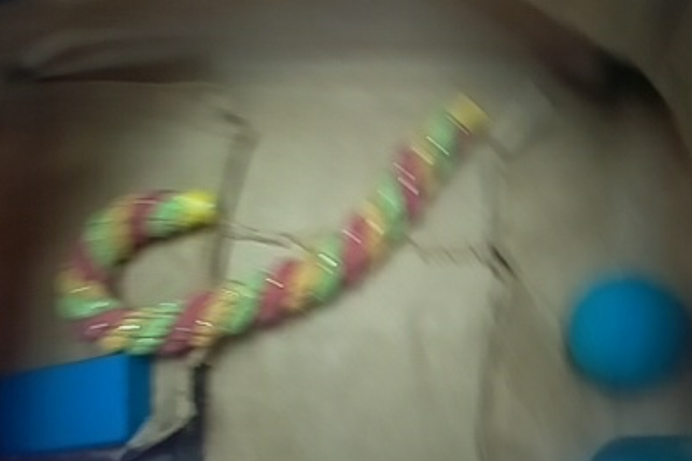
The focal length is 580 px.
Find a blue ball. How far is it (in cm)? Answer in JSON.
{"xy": [631, 328], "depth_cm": 18.7}
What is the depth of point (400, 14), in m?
0.22
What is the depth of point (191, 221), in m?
0.21
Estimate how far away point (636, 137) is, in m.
0.22
